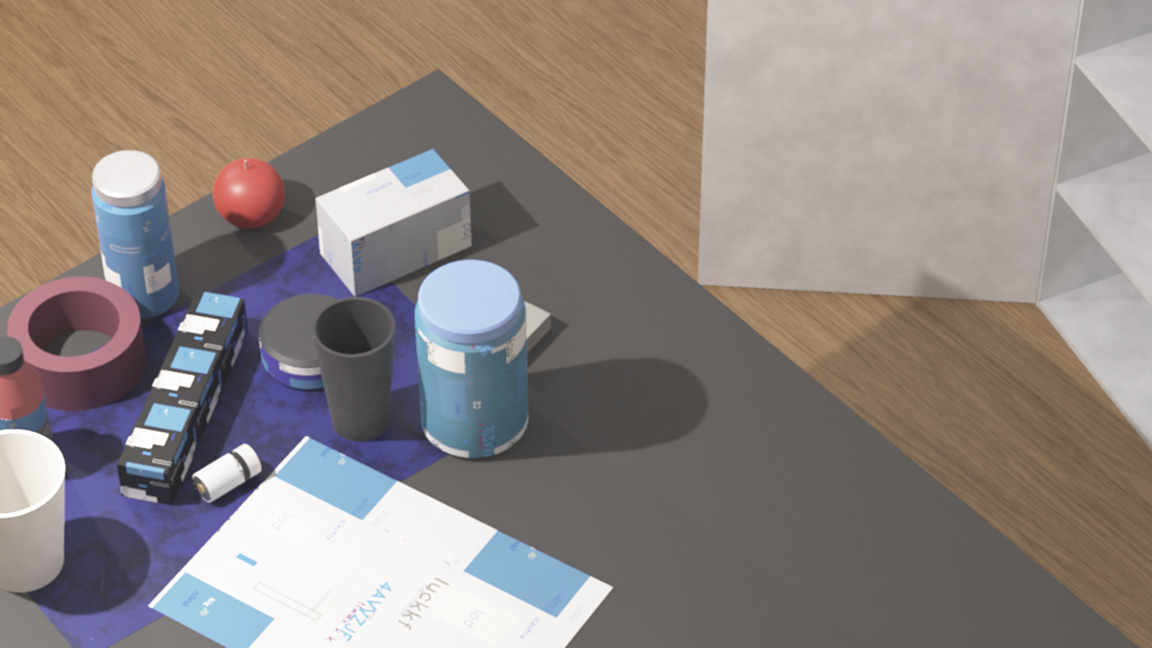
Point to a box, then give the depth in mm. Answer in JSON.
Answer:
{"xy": [394, 222], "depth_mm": 2651}

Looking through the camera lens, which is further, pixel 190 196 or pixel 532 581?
pixel 190 196

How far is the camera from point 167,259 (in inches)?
103.66

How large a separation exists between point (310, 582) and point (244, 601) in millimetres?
54

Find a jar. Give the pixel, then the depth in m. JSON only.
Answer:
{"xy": [472, 358], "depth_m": 2.465}

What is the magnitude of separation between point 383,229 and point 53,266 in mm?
1224

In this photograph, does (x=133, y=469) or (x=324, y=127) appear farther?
(x=324, y=127)

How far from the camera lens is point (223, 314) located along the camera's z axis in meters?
2.616

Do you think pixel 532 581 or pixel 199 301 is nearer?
pixel 532 581

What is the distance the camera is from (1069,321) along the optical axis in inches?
145.66

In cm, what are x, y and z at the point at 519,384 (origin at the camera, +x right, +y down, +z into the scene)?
(-4.5, 4.9, 252.0)

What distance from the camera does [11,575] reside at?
244.3 centimetres

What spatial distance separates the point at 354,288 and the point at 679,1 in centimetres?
152.7

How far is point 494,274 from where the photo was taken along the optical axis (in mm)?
2492

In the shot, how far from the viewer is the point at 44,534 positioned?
2416 mm

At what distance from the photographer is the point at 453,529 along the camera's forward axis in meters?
2.505

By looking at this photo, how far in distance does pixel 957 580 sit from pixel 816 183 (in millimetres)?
1204

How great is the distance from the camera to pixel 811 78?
3502 millimetres

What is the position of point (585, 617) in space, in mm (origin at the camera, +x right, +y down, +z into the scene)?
(7, 229, 2443)
